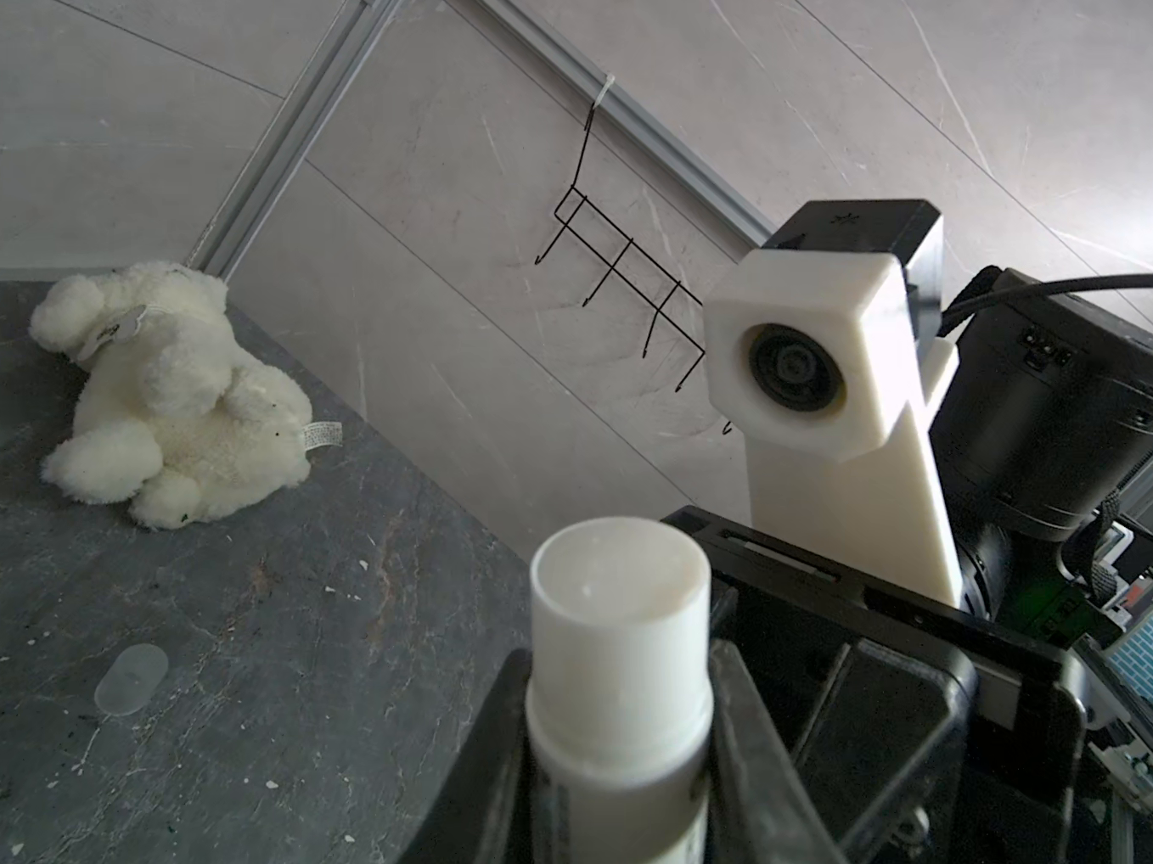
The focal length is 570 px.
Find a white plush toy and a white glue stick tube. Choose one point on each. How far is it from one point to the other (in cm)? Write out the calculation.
White plush toy: at (191, 418), depth: about 40.8 cm
White glue stick tube: at (621, 701), depth: about 6.5 cm
Gap in the image plane: about 31.0 cm
Depth gap = 40.8 - 6.5 = 34.3 cm
Total distance = sqrt(gap in the image plane^2 + depth gap^2) = sqrt(31.0^2 + 34.3^2) = 46.2 cm
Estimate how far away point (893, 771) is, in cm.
9.8
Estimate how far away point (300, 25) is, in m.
0.636
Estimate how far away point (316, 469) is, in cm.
57.9
